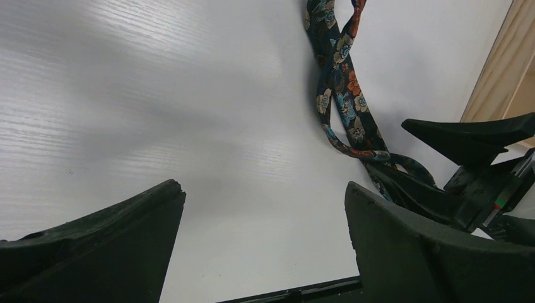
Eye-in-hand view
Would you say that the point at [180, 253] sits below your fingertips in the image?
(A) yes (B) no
(A)

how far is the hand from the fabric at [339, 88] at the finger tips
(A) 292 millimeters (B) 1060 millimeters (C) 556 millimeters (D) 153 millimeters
(D)

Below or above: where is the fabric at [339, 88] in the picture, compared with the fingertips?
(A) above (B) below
(A)

